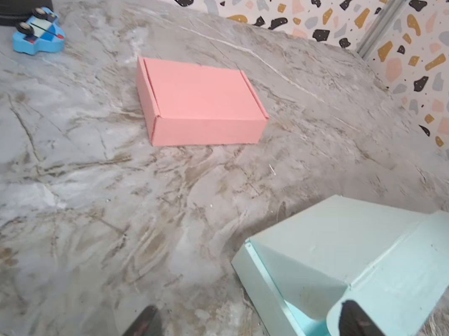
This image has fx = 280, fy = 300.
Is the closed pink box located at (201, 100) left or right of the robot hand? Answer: left
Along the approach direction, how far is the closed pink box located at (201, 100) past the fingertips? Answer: about 28.3 cm
